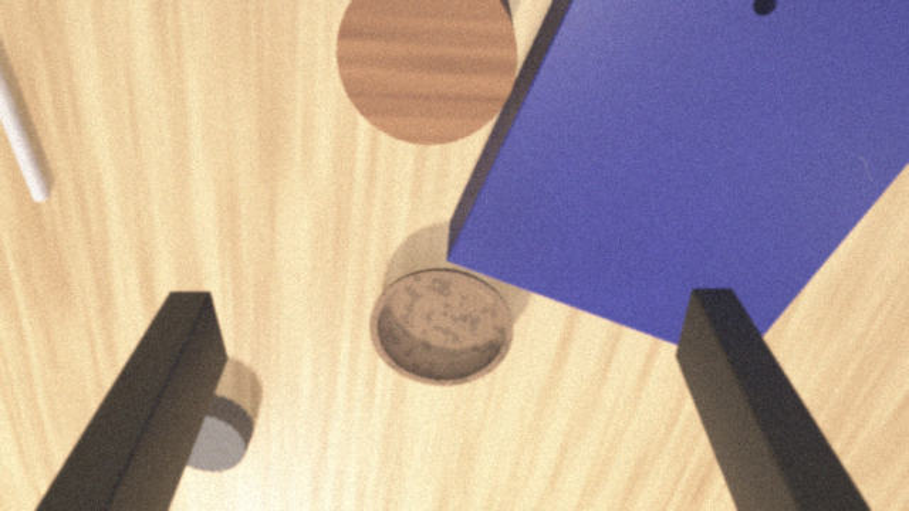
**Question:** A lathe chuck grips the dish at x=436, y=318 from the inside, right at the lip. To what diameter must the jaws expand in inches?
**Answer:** roughly 1.8 in

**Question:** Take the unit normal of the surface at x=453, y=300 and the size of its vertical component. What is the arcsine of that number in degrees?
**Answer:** roughly 90 deg

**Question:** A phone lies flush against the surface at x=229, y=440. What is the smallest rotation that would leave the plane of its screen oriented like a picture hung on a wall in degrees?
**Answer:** roughly 90 deg

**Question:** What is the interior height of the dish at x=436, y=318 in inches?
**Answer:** roughly 0.2 in

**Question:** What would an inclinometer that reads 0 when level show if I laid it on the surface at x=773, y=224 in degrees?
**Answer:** roughly 0 deg

